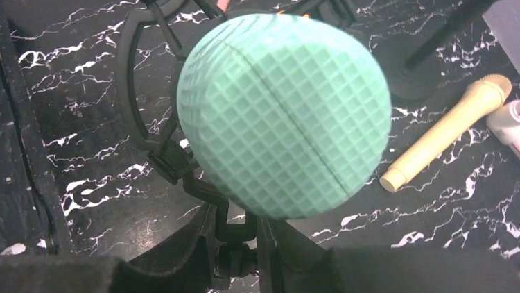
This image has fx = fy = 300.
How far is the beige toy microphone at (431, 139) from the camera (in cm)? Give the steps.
True span: about 23.0 cm
Opposite edges: (380, 182), (506, 78)
Span in the image = sqrt((506 - 380)^2 + (182 - 78)^2) = 163 px
Depth = focal length * true span / span in the image = 300 * 23.0 / 163 = 42.3 cm
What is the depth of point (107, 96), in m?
0.418
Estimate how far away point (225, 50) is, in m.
0.080
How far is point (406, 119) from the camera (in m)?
0.441
